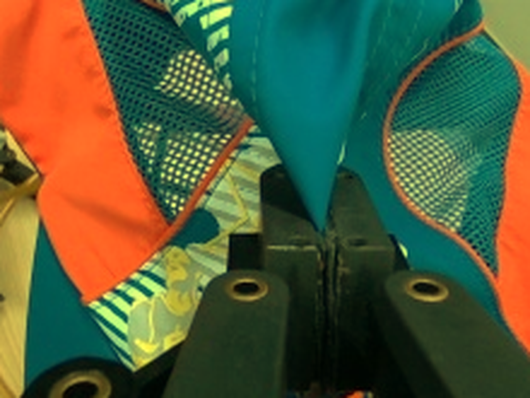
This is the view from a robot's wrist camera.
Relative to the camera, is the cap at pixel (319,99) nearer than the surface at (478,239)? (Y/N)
Y

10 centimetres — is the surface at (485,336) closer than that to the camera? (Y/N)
Y

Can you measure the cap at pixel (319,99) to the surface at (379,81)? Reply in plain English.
Taking depth into account, the cap at pixel (319,99) and the surface at (379,81) are 3.4 centimetres apart.

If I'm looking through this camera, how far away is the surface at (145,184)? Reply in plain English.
The camera is separated from the surface at (145,184) by 13.2 centimetres.

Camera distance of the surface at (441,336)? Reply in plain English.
The surface at (441,336) sits 6.2 centimetres from the camera.

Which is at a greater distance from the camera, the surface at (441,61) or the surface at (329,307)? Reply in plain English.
Depth comparison of the surface at (441,61) and the surface at (329,307): the farther is the surface at (441,61).

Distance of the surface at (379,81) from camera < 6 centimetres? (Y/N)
N

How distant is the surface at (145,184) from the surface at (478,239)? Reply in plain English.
A straight line from the surface at (478,239) to the surface at (145,184) would be 8.1 centimetres long.

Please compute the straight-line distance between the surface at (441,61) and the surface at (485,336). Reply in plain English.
The actual distance between the surface at (441,61) and the surface at (485,336) is close to 8.4 centimetres.

